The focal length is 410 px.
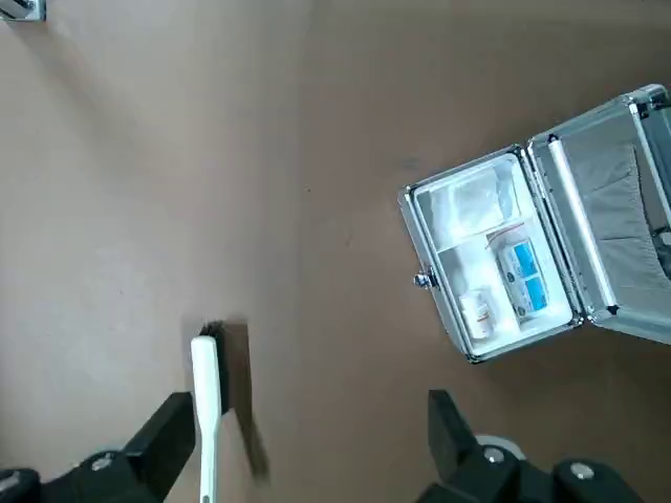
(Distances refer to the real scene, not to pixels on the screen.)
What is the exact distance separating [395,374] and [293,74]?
50.2cm

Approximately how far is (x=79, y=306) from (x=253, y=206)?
0.337 metres

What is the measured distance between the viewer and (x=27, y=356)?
2.220ft

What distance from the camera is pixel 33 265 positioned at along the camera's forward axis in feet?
2.184

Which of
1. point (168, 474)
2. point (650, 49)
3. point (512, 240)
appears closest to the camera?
point (168, 474)

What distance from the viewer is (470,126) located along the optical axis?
62.3cm

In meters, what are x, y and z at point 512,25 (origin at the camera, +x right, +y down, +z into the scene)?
(0.266, -0.346, 0.611)

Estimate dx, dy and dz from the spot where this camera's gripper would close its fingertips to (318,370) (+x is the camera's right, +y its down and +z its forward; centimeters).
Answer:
(-2.2, 13.6, 50.4)

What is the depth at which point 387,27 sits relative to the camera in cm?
61.8

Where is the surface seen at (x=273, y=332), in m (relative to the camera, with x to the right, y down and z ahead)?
(-0.103, 0.129, 0.658)

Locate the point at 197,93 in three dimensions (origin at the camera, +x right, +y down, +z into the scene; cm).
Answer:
(-21.9, -25.2, 63.6)

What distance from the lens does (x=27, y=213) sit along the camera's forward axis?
660 millimetres

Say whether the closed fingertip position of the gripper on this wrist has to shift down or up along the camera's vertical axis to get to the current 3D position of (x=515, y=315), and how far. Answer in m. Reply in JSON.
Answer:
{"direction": "down", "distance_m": 0.030}

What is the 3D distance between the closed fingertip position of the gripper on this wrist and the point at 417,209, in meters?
0.405

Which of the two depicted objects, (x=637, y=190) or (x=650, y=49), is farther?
(x=650, y=49)

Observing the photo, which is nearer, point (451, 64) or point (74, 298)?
point (451, 64)

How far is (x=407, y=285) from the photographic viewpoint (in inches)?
25.35

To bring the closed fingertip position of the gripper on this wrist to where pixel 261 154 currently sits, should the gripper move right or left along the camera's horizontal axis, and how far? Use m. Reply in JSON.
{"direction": "left", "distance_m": 0.110}

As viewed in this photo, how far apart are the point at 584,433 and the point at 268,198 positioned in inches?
24.87

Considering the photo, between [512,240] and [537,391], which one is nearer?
[512,240]

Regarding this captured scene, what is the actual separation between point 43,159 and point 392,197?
56.7cm

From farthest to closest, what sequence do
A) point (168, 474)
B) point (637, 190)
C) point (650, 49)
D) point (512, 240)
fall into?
point (650, 49) → point (512, 240) → point (637, 190) → point (168, 474)

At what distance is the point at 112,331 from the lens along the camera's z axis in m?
0.668

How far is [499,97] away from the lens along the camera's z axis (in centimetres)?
61.9

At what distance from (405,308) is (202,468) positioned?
393 millimetres

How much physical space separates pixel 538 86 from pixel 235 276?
556mm

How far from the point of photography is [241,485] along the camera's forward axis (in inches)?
26.70
